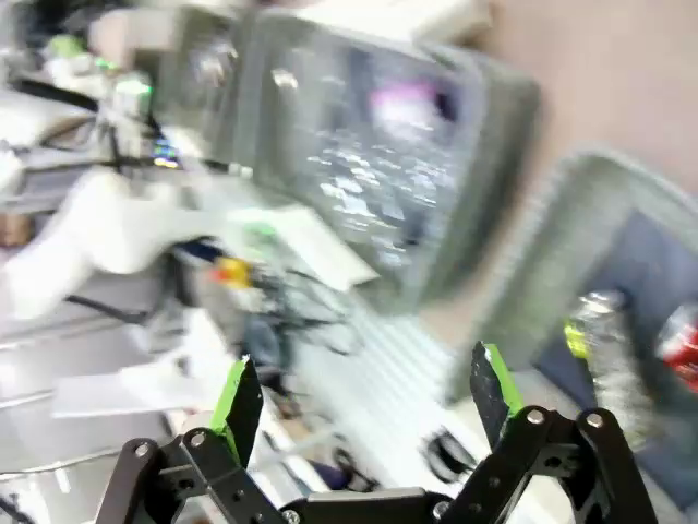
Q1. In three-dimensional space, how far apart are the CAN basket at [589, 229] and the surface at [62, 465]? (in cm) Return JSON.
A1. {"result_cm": 281.1}

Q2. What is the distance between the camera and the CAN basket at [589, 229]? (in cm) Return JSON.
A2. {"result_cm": 25.0}

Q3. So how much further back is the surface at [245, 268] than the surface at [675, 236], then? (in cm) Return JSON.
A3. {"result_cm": 71.7}

